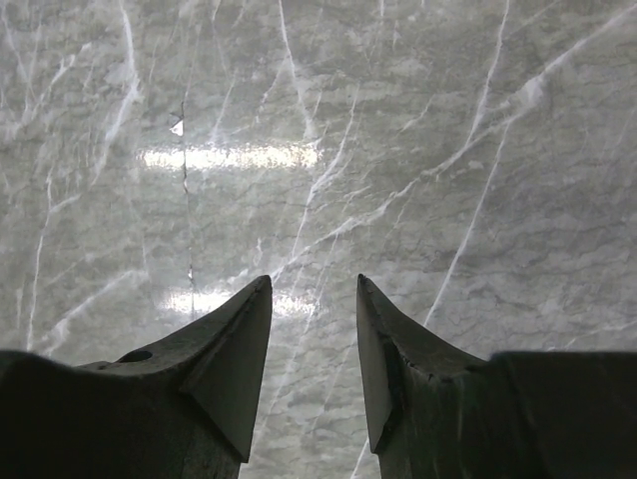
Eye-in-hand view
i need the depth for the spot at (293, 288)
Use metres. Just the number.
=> 0.280
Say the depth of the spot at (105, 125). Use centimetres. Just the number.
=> 28.2
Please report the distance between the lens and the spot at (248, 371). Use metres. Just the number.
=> 0.111
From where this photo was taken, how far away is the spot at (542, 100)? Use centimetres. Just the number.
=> 23.7
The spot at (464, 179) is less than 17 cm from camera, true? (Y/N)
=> N
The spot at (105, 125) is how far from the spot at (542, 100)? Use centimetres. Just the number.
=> 29.5
